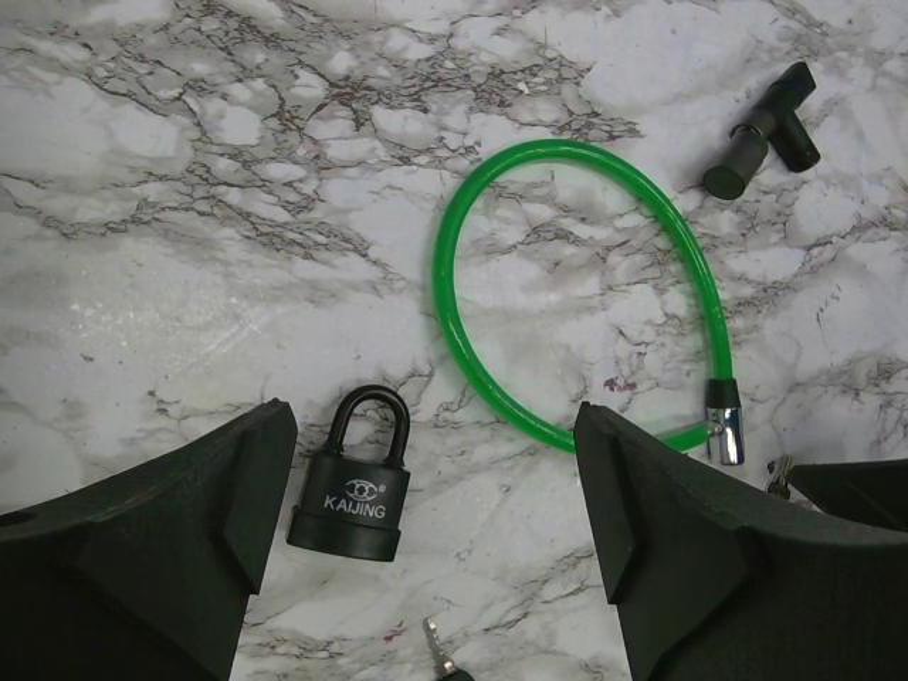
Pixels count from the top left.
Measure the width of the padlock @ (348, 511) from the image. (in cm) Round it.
About 5 centimeters across.
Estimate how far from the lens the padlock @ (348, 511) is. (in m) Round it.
About 0.28 meters.
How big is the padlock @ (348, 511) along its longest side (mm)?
Roughly 88 millimeters at its longest.
